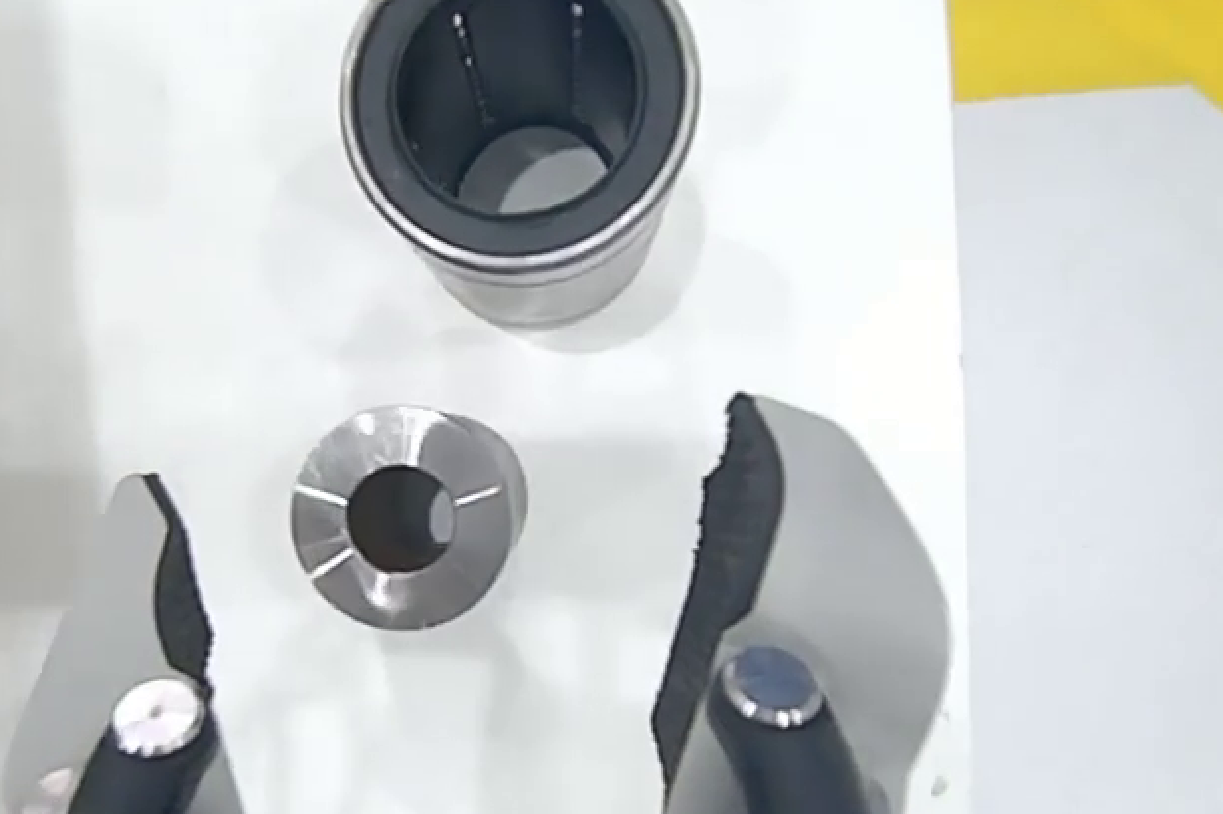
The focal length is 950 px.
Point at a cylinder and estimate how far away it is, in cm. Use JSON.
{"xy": [523, 66], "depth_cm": 16.5}
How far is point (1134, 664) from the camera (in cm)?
74.1
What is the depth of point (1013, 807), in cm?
75.9
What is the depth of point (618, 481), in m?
0.202
